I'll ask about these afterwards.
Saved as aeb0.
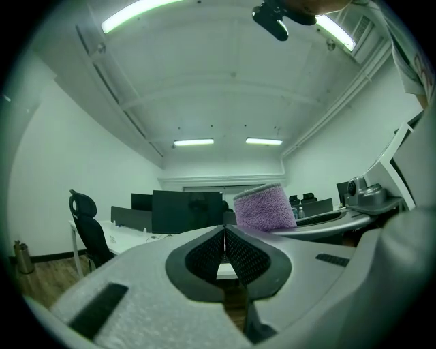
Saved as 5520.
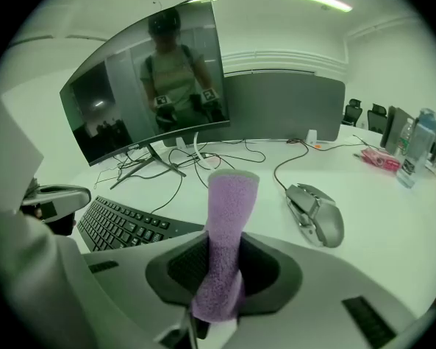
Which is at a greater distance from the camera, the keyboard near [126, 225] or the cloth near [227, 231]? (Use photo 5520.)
I think the keyboard.
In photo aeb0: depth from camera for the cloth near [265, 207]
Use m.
Around 0.11 m.
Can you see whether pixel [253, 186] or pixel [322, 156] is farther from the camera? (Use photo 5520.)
Probably pixel [322, 156].
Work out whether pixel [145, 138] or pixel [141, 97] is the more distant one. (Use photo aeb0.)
Pixel [145, 138] is further.
